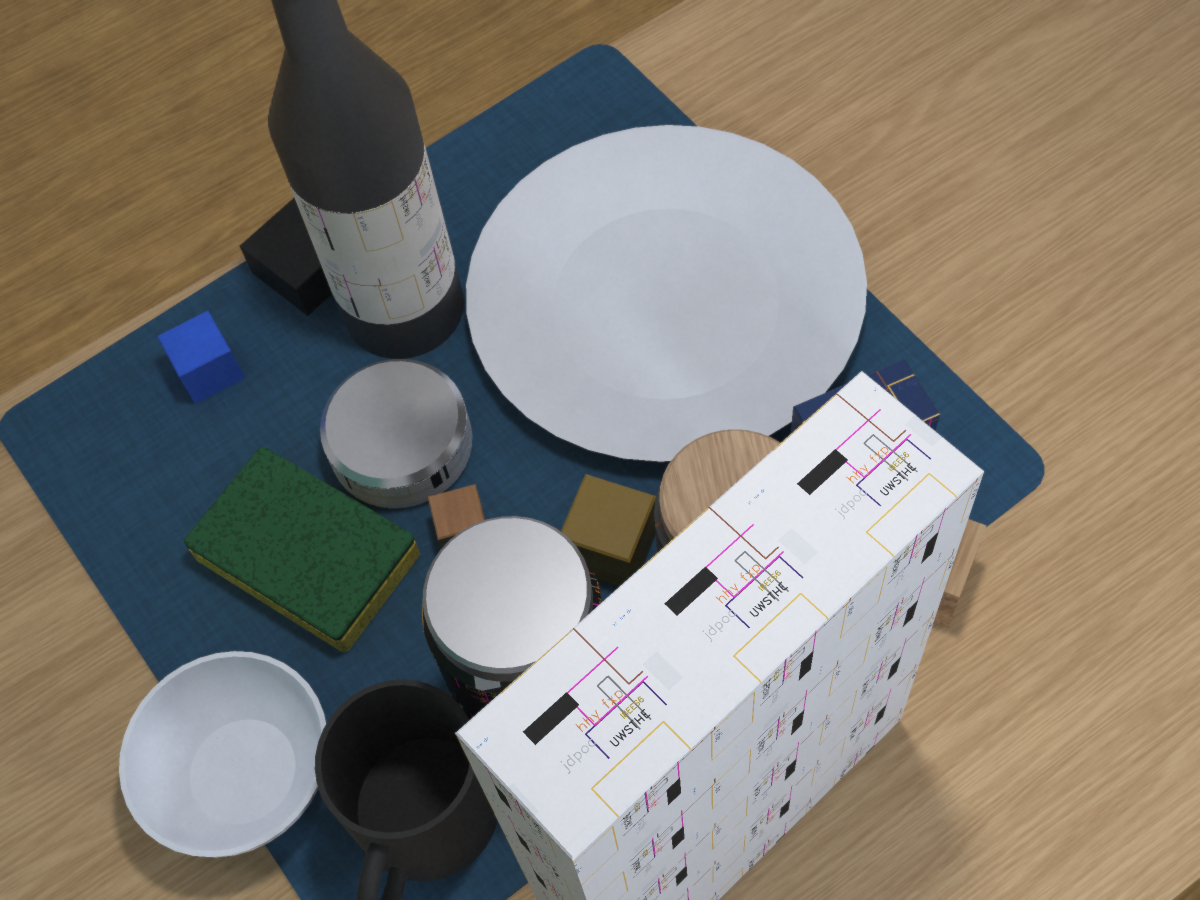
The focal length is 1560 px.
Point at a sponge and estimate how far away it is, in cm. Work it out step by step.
Pixel: (303, 548)
Endpoints: (221, 495), (386, 599)
Size in the image = sqrt((386 - 221)**2 + (599 - 495)**2) = 195 px
Actual size ~ 11.5 cm
Depth = focal length * actual size / size in the image = 1560 * 11.5 / 195 = 92.0 cm
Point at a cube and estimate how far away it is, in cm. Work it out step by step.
Pixel: (455, 512)
Endpoints: (434, 522), (482, 509)
Size in the image = sqrt((482 - 434)**2 + (522 - 509)**2) = 50 px
Actual size ~ 2.8 cm
Depth = focal length * actual size / size in the image = 1560 * 2.8 / 50 = 87.4 cm
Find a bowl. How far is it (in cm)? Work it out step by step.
Pixel: (222, 754)
Endpoints: (208, 856), (233, 651)
Size in the image = sqrt((233 - 208)**2 + (856 - 651)**2) = 207 px
Actual size ~ 10.6 cm
Depth = focal length * actual size / size in the image = 1560 * 10.6 / 207 = 79.9 cm
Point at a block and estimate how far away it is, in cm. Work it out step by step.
Pixel: (201, 357)
Endpoints: (183, 323), (219, 390)
Size in the image = sqrt((219 - 183)**2 + (390 - 323)**2) = 76 px
Actual size ~ 4.5 cm
Depth = focal length * actual size / size in the image = 1560 * 4.5 / 76 = 92.4 cm
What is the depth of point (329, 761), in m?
0.76
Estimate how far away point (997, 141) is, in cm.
100.6
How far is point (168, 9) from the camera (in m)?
2.16
